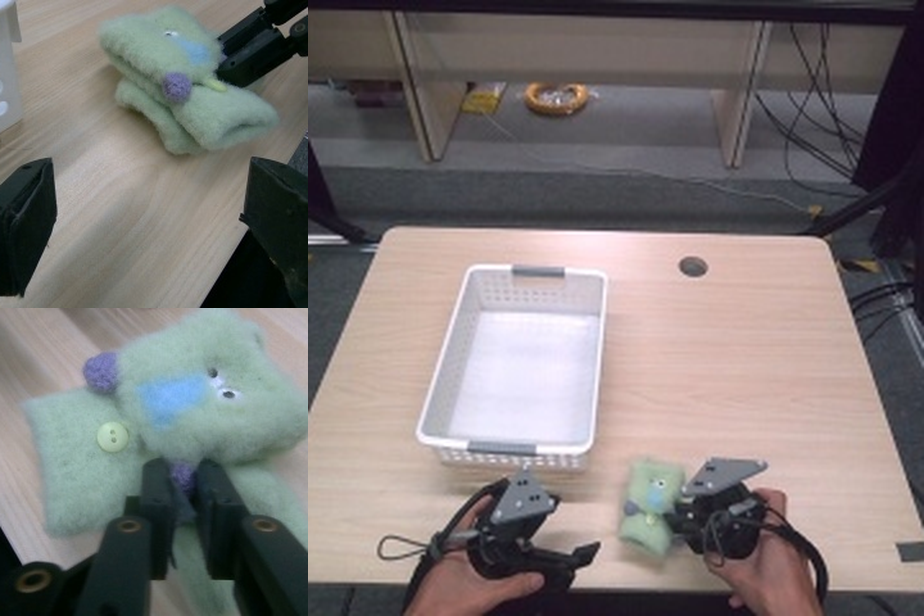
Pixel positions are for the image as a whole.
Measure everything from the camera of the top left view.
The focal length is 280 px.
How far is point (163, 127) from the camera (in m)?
0.164
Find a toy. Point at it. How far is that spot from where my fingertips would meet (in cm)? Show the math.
Where the fingertips would meet: pixel (153, 172), depth ≈ 11.4 cm
Toy: pixel (185, 77), depth ≈ 14.5 cm
Ahead = object depth - fingertip depth = 14.5 - 11.4 = 3.1 cm
Right of the fingertips ≈ 1.9 cm
Down from the fingertips ≈ -4.7 cm
Total distance = sqrt(ahead^2 + right^2 + down^2) = sqrt(3.1^2 + 1.9^2 + (-4.7)^2) = 5.9 cm
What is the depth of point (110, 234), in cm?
14.4
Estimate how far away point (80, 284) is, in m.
0.129
